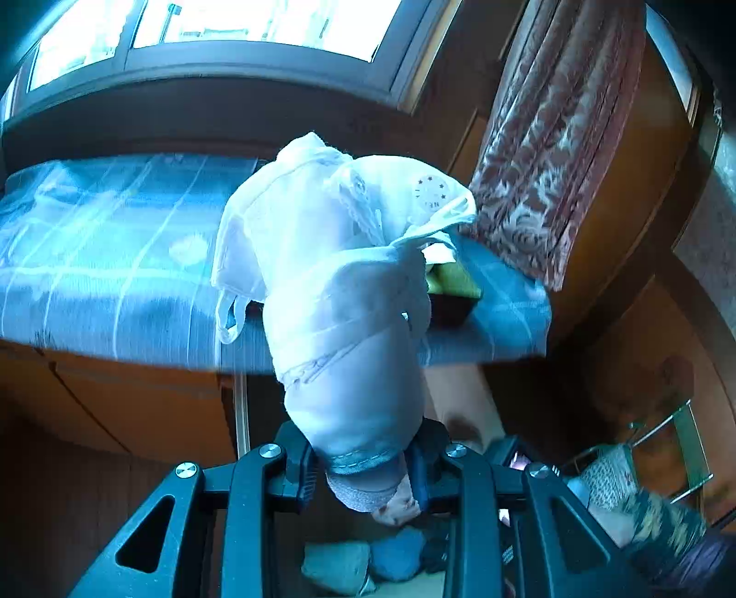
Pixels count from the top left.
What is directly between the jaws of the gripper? A bundle of white fabric
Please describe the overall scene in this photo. A dark two-jawed gripper is holding up a bundle of white fabric inside a room with wooden panelling. Behind it are a surface covered in blue checked cloth, a window and a patterned drape. The lower part of the view is darker, with some items of cloth and a metal-framed object.
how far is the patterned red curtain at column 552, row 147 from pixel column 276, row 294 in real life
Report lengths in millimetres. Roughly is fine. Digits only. 595
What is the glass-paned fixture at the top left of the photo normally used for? Letting in daylight
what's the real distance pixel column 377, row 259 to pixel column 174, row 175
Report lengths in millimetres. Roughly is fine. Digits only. 524
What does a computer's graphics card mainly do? Renders images for display
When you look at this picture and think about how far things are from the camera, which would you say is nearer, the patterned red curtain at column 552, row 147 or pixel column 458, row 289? pixel column 458, row 289
